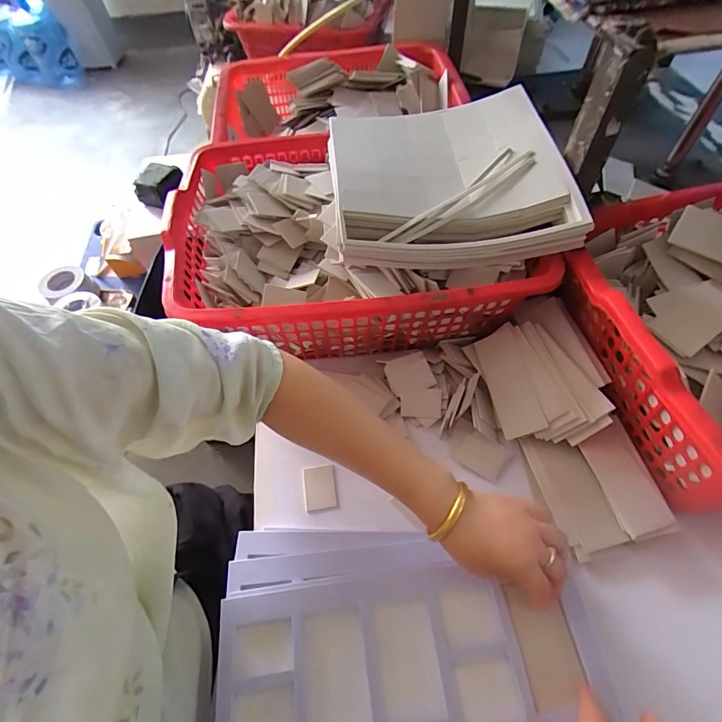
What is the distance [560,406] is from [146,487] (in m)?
0.442

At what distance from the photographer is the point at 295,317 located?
1.472ft

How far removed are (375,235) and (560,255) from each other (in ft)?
0.717

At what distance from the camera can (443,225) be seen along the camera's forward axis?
478mm

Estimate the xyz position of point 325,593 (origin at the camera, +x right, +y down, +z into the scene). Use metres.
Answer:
(-0.036, 0.232, 0.404)

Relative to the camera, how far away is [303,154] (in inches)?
25.21

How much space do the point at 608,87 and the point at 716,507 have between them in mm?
443

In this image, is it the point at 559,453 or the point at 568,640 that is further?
the point at 559,453

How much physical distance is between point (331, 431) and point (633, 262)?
1.511 feet

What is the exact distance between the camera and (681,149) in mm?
606

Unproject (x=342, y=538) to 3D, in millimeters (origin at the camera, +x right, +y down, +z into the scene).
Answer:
(-21, 199, 450)

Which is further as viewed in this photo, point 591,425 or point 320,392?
point 591,425

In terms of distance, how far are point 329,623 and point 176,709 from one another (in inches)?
5.68

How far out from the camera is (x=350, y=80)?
805mm

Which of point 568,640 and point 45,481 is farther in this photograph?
point 568,640

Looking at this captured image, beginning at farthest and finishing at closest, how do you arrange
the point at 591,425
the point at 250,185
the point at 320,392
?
the point at 250,185 > the point at 591,425 > the point at 320,392

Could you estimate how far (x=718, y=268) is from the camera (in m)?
0.499

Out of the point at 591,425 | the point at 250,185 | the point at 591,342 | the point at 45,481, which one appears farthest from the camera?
the point at 250,185

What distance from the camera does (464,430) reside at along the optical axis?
528 mm

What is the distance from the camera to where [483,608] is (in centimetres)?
38.8

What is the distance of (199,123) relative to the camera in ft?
7.788

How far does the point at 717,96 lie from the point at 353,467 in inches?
26.82

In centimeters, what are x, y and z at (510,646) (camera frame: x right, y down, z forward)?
(13.8, 26.4, 37.3)
